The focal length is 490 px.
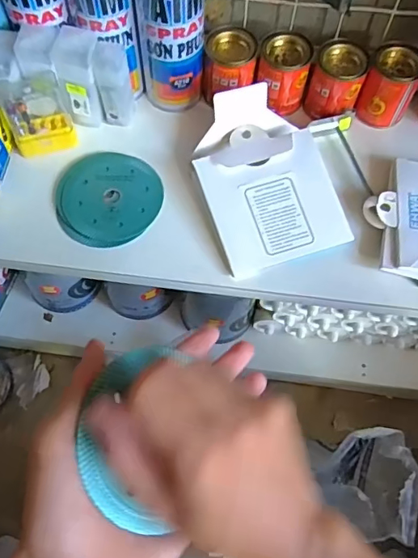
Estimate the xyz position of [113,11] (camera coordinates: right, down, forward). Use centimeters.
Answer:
(-9.0, -25.0, 46.4)

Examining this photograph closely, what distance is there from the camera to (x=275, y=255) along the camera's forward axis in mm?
480

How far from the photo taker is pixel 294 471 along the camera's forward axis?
0.832ft

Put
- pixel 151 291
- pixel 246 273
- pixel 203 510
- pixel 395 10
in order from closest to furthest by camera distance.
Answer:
pixel 203 510
pixel 246 273
pixel 395 10
pixel 151 291

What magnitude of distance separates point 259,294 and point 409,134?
0.259 meters

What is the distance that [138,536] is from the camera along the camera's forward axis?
248mm

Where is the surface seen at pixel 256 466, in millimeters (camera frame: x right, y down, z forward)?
(23, 88, 227)

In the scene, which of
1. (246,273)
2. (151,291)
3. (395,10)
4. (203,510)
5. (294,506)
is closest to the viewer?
(203,510)

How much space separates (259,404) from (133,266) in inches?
11.08

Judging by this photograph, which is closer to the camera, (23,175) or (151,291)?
(23,175)

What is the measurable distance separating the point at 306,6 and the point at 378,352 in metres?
0.498

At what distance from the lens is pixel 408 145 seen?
54.6 centimetres

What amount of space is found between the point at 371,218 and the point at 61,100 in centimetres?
34.3

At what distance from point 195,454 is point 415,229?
14.22 inches

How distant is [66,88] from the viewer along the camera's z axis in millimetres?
508

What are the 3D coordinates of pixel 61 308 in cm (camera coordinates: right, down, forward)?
(-23.0, 4.6, 75.1)

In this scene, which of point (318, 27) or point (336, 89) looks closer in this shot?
point (336, 89)

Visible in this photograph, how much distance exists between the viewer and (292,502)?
245 millimetres

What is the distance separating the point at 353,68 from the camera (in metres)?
0.515

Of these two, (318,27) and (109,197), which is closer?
(109,197)

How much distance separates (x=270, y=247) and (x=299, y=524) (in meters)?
0.282

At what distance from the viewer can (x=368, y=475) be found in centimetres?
60.2

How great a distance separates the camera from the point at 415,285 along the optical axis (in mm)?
476
